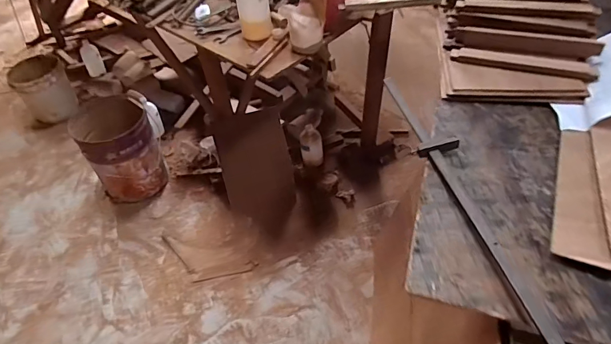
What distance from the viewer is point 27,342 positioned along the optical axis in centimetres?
142.4

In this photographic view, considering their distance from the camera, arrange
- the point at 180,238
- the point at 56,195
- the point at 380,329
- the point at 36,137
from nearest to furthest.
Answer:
1. the point at 380,329
2. the point at 180,238
3. the point at 56,195
4. the point at 36,137

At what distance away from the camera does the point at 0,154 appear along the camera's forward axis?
2.081 m

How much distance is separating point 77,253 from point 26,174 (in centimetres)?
62.3

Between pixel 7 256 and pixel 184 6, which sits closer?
pixel 184 6

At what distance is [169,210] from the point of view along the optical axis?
175.4cm

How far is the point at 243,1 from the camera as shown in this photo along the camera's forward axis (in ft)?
3.951

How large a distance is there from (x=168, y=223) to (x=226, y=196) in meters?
0.258

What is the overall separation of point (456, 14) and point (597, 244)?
0.622 meters

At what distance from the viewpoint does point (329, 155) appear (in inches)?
73.46

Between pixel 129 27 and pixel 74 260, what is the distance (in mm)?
1621

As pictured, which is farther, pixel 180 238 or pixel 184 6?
pixel 180 238

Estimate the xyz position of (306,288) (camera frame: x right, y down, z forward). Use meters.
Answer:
(0.003, 0.411, 1.473)

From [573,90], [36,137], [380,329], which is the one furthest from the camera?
[36,137]

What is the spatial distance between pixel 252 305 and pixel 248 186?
482mm

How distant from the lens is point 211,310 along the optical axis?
145.3 centimetres

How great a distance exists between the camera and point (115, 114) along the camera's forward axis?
166.1 cm

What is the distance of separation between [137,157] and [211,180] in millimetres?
321

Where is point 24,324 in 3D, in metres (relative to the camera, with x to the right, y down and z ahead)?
(-0.991, 0.536, 1.476)

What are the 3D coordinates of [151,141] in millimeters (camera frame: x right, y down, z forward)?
(-622, -123, 1692)

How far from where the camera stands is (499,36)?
98.5 cm

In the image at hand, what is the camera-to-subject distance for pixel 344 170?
1.790m

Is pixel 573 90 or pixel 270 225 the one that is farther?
pixel 270 225
